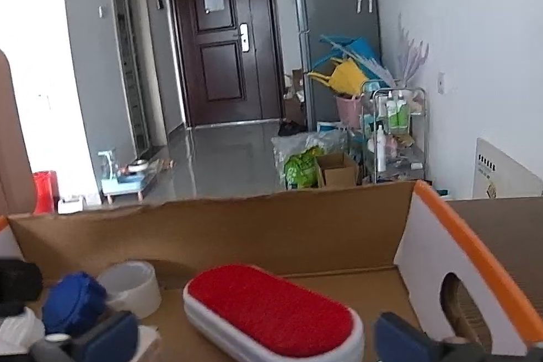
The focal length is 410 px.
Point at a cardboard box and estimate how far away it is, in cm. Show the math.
Pixel: (337, 171)
Opposite edges: (318, 172), (359, 169)
Span in pixels = √((359 - 318)² + (172 - 169)²) = 41 px
Physical span ≈ 21.4 cm
Depth = focal length × physical span / span in pixels = 410 × 21.4 / 41 = 214.0 cm
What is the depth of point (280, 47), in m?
4.285
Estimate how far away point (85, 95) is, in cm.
255.4
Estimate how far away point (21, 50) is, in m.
2.296
